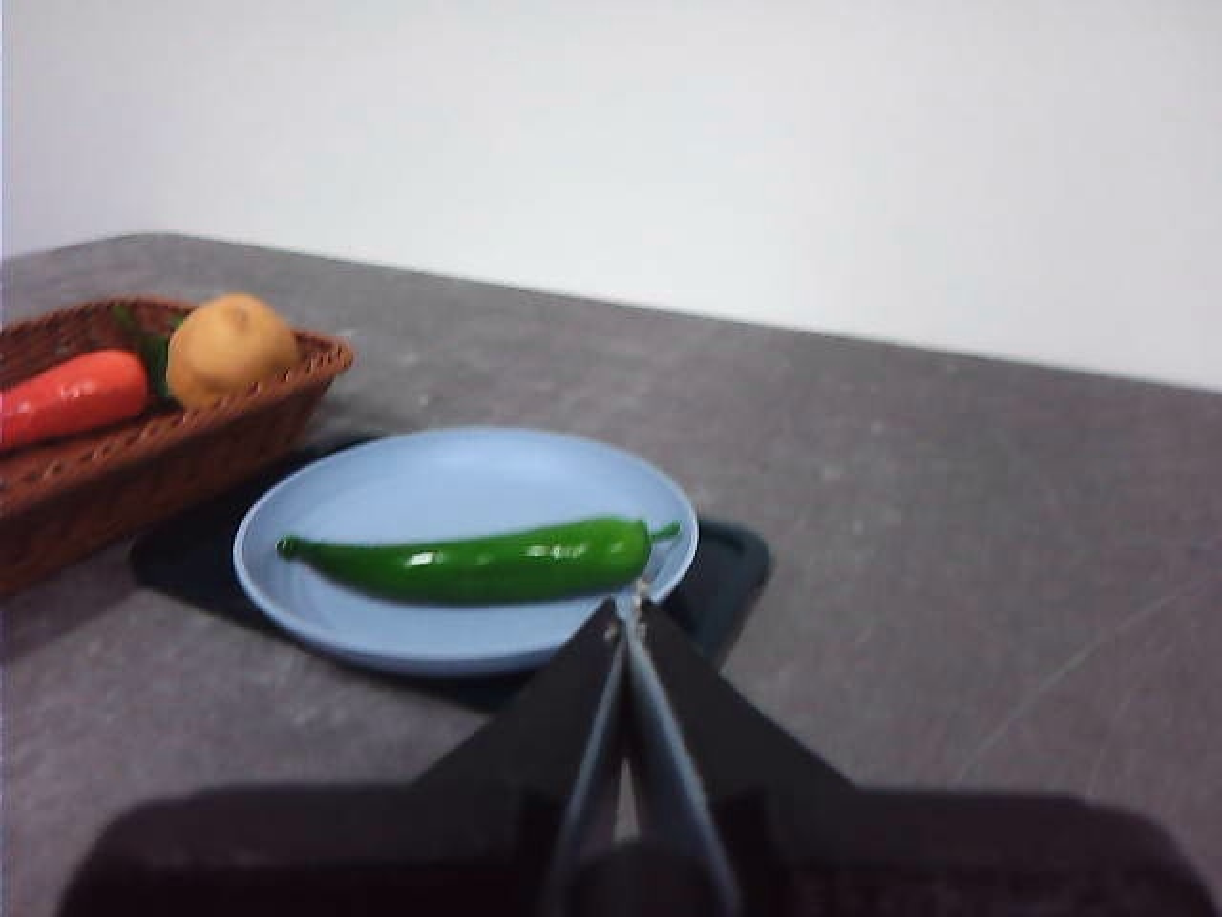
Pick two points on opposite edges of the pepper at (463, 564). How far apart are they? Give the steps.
Actual size ≈ 13.9 cm
Endpoints: (323, 573), (649, 553)
Size in pixels = √((649 - 323)² + (573 - 553)²) = 327 px
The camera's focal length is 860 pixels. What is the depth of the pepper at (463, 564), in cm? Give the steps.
Depth = focal length × actual size / size in pixels = 860 × 13.9 / 327 = 36.6 cm
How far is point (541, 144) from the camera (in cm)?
77.7
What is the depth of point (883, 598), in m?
0.399
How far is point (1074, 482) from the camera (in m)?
0.516
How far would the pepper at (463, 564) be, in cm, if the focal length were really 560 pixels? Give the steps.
Depth = focal length × actual size / size in pixels = 560 × 13.9 / 327 = 23.8 cm
